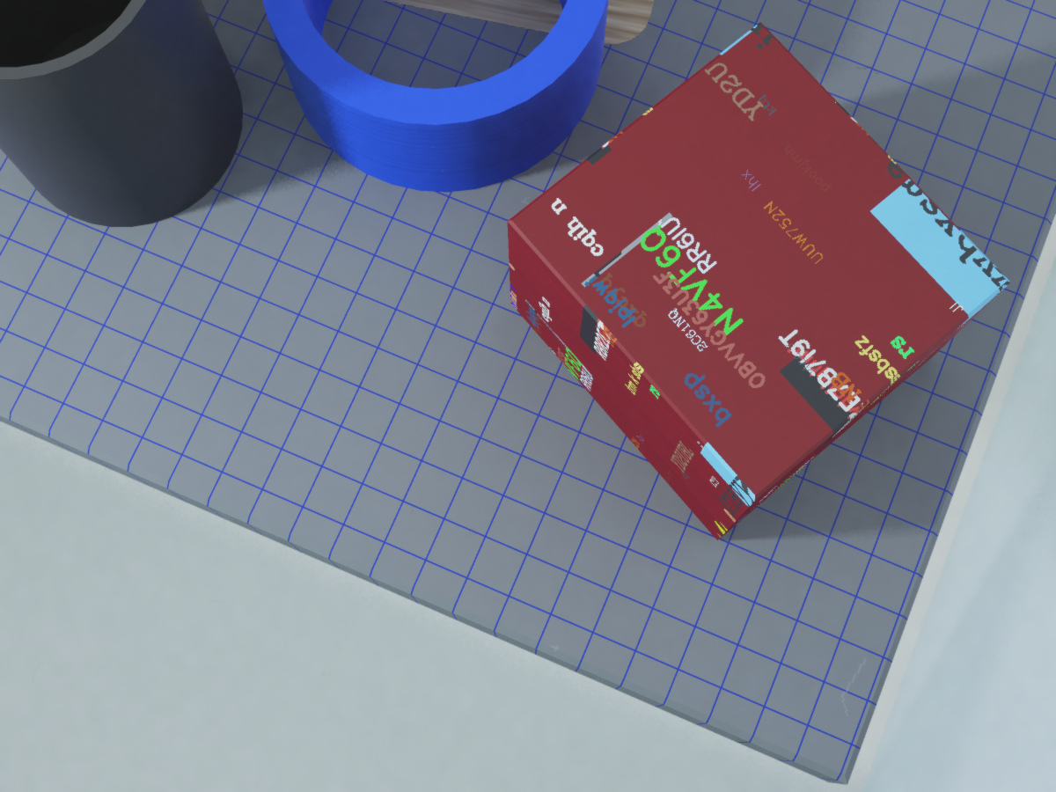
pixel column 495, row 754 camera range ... 1.097 metres
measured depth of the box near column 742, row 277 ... 0.349 metres
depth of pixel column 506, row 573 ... 0.402 metres
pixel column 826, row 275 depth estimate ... 0.349 metres
